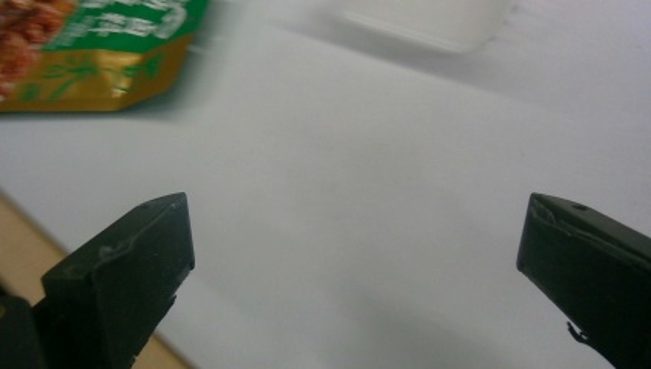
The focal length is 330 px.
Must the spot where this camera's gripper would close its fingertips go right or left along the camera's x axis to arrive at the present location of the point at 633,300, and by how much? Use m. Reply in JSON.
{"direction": "right", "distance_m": 0.046}

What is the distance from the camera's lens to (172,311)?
0.157 meters

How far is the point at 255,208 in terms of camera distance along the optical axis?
0.604ft

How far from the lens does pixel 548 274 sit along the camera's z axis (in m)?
0.078

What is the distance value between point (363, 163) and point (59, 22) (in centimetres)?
28.6

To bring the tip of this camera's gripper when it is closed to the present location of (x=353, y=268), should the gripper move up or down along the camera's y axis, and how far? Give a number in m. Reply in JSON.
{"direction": "down", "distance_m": 0.035}

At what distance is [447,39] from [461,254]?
165mm

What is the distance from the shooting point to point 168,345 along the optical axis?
150 mm

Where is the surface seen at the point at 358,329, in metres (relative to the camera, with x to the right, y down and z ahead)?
(0.015, 0.065, 0.149)

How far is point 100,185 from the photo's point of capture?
0.659 feet

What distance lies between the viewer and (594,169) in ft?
0.608

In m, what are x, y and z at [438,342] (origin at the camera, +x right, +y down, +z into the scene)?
(0.049, 0.069, 0.145)

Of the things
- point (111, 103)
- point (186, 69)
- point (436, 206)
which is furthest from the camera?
point (186, 69)

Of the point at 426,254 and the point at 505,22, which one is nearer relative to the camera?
the point at 426,254

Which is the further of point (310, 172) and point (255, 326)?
point (310, 172)

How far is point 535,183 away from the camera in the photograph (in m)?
0.183

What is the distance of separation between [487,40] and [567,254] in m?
0.222

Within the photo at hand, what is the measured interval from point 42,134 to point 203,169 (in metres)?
0.126

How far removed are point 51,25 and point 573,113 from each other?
39.8 cm

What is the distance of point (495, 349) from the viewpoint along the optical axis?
14.2 centimetres

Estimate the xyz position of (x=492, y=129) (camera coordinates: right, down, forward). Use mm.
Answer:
(102, -33, 203)

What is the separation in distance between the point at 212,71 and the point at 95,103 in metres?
0.083

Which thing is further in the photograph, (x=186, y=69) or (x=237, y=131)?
(x=186, y=69)

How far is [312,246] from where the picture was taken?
17.0 centimetres

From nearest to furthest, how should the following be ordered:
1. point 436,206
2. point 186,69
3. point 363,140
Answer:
point 436,206 < point 363,140 < point 186,69

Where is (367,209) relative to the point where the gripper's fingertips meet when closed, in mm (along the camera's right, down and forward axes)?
(14, 7, 67)

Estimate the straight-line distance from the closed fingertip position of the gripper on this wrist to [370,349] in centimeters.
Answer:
7.4
